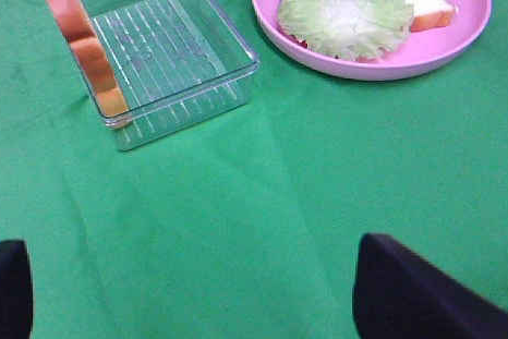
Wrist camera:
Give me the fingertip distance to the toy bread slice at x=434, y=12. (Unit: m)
0.444
